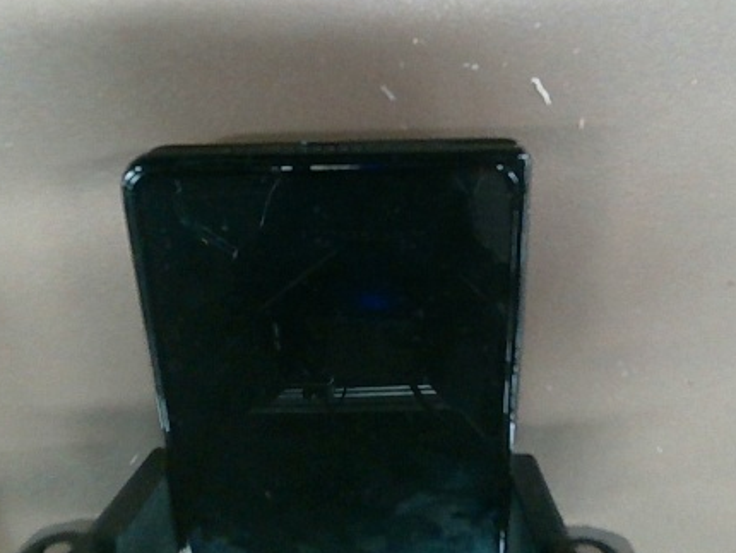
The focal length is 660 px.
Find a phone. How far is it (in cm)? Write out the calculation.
Pixel: (329, 286)
Edge pixels: (158, 395), (514, 391)
Size in the image = √((514 - 158)² + (395 - 391)²) = 356 px
Actual size ≈ 7.1 cm
Distance from the camera = focal length × actual size / size in the image = 660 × 7.1 / 356 = 13.2 cm
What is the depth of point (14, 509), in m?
0.156
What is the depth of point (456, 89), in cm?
12.7
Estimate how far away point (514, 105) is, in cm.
12.8
